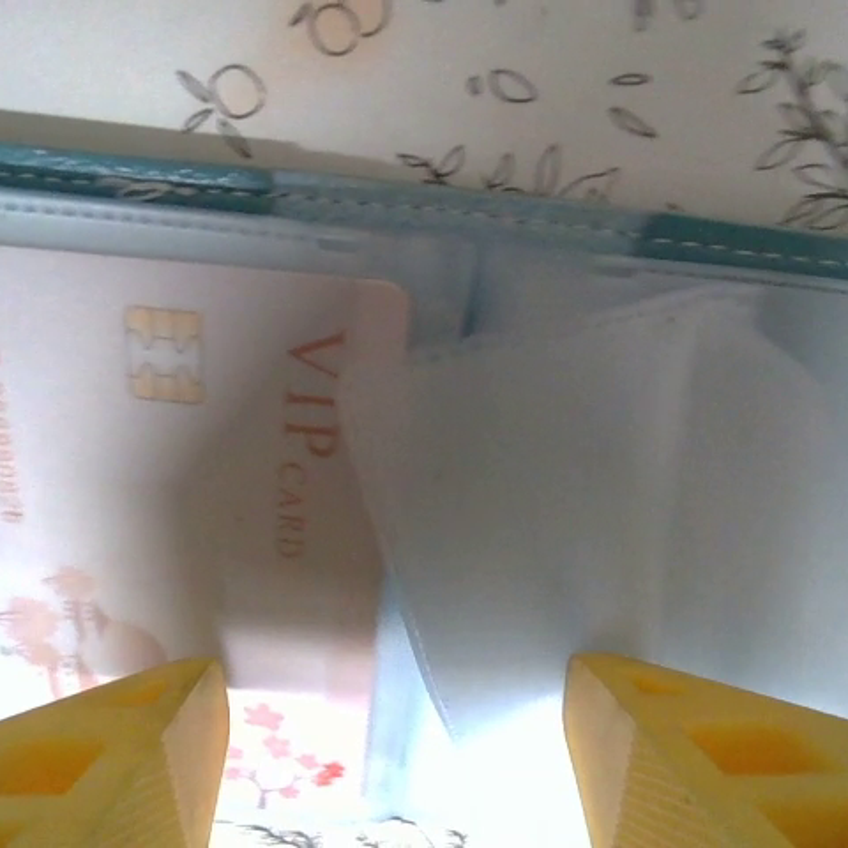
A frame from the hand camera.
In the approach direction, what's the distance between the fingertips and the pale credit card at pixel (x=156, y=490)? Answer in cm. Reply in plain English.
Counting only the direction the gripper points, the pale credit card at pixel (x=156, y=490) is ahead of the jaw tips by 0.8 cm.
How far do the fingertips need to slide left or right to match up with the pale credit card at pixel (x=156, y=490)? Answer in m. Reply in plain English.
The side-to-side move that centers the gripper on the pale credit card at pixel (x=156, y=490) is 0.032 m to the left.
